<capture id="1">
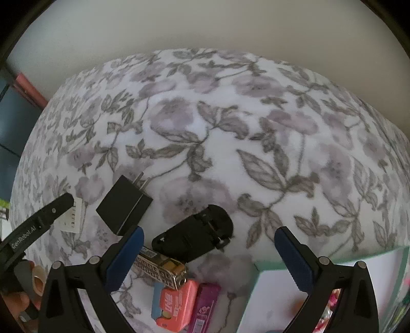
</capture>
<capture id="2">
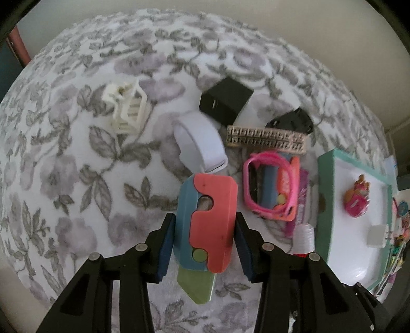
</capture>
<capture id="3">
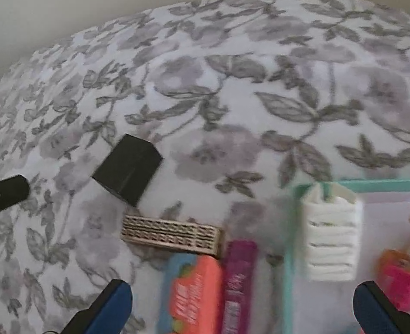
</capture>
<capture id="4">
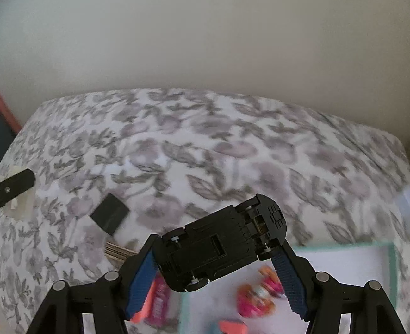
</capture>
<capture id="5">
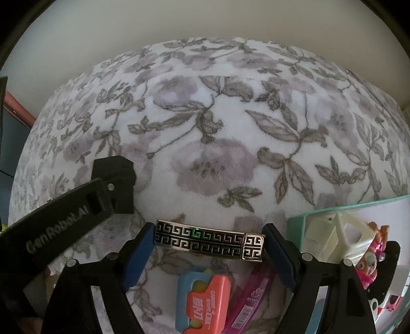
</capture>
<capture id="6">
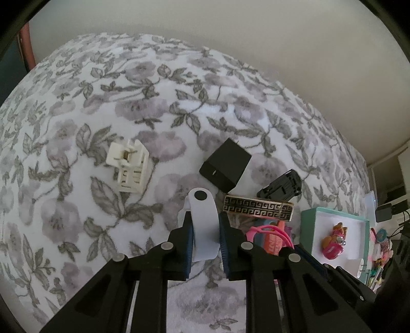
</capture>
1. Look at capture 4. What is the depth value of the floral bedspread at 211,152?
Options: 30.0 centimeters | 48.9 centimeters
30.0 centimeters
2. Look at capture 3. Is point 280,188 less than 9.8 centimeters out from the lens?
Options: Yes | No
No
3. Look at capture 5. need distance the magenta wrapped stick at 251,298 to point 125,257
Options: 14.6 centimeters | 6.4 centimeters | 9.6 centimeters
9.6 centimeters
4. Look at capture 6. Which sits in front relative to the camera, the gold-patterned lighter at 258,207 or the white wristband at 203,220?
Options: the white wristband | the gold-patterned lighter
the white wristband
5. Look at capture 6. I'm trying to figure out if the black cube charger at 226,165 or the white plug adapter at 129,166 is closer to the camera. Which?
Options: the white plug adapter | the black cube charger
the white plug adapter
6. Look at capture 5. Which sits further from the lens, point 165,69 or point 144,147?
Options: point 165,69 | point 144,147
point 165,69
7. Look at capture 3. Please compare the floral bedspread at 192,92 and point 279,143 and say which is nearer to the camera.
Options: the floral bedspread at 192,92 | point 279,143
point 279,143
